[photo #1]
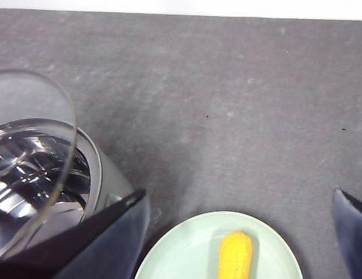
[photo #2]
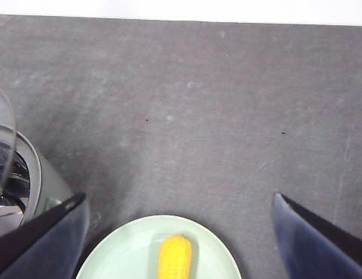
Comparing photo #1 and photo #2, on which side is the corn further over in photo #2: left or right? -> Left
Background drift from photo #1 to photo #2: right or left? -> Left
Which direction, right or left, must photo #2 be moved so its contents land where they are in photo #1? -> Right
